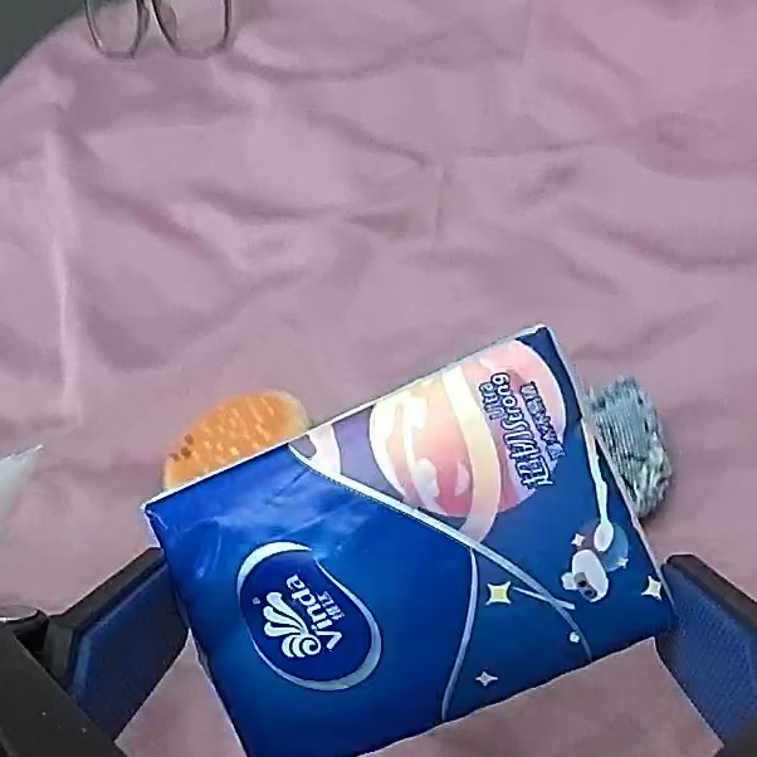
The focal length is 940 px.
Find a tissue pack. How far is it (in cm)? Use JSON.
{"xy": [413, 548], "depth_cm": 12.5}
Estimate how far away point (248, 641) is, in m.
0.124
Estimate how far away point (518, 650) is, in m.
0.123
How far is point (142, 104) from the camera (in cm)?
49.4
